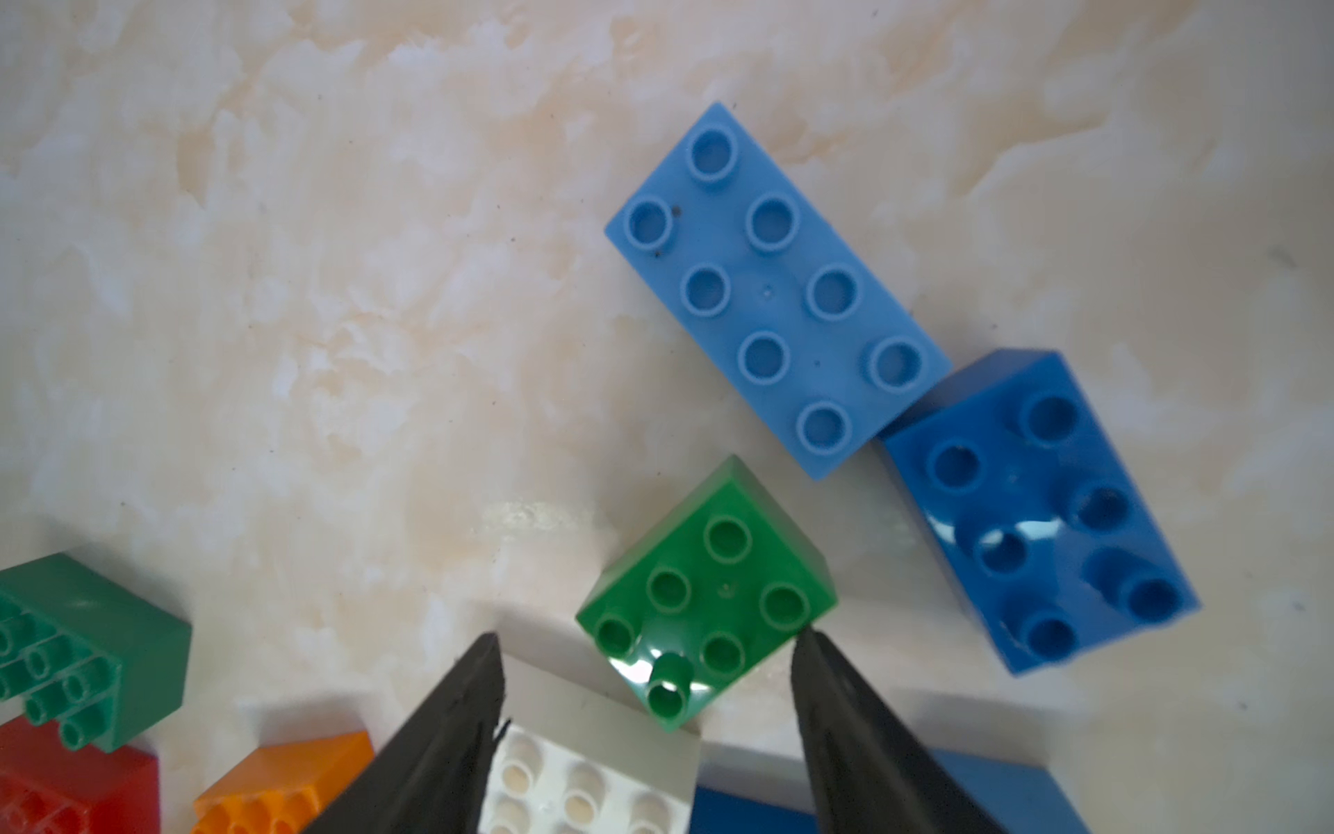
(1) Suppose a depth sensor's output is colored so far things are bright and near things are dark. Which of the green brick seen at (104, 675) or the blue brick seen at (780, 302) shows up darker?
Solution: The blue brick
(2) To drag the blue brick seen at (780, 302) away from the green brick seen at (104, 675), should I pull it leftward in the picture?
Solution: No
